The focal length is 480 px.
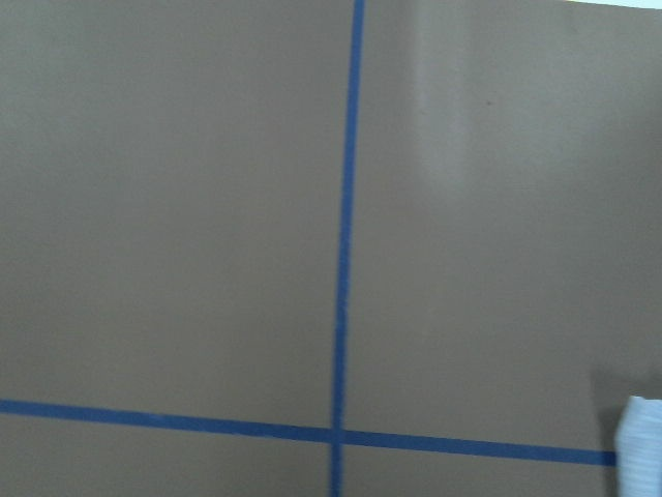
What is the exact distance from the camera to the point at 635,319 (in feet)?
1.221

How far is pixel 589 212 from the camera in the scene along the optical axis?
0.395 meters

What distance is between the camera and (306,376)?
362 millimetres

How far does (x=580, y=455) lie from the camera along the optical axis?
1.139 ft

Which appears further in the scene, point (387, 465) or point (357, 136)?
point (357, 136)

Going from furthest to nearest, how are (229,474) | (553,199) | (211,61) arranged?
(211,61) > (553,199) > (229,474)

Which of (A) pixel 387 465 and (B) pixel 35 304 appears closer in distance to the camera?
(A) pixel 387 465

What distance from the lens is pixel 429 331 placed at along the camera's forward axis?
0.370 m

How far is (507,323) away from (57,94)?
425mm

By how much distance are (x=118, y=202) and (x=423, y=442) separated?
0.305 metres

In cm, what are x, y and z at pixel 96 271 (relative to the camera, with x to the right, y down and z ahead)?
(-18.6, 1.6, 38.1)

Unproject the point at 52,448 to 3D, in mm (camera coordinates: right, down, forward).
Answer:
(-203, 144, 348)

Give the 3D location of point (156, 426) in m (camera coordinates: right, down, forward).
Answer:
(-0.128, 0.128, 0.352)

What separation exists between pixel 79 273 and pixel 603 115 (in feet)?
1.505

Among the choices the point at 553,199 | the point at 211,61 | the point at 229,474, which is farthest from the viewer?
the point at 211,61

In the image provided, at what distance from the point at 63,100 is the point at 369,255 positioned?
0.299 meters

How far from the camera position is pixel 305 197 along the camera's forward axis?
15.67 inches

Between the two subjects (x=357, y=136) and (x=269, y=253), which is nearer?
(x=269, y=253)

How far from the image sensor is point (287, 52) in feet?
1.420

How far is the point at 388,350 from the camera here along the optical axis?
367mm

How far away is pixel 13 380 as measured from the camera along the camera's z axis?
0.360 meters

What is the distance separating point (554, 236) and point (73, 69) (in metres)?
0.439

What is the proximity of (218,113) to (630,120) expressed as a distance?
35.7 cm
